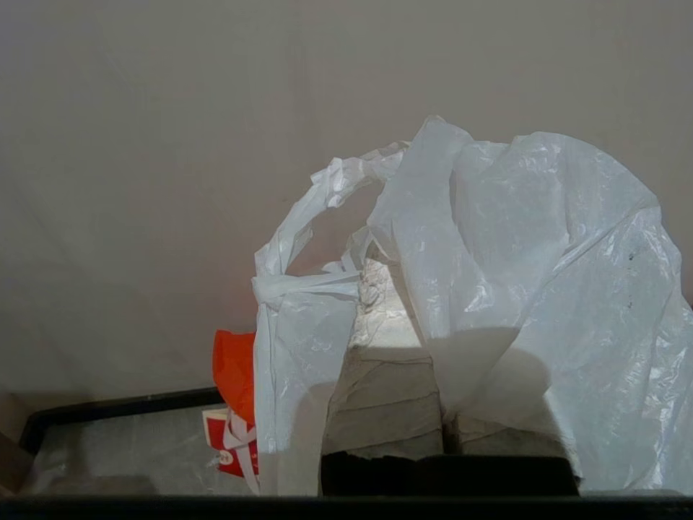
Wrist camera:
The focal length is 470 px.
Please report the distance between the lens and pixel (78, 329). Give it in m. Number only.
0.814

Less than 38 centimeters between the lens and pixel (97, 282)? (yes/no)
No

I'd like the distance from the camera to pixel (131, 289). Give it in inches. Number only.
29.7

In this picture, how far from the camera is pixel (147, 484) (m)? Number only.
0.866

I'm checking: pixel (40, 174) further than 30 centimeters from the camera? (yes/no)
Yes

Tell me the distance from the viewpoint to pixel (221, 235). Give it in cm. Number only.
69.0

